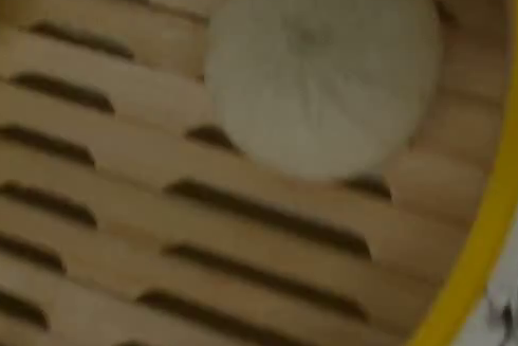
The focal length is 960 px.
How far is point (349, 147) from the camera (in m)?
0.224
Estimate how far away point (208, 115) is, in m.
0.246
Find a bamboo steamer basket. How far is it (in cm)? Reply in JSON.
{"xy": [510, 150], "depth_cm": 20.0}
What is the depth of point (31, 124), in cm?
25.8
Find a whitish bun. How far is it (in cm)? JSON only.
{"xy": [324, 57], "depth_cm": 22.4}
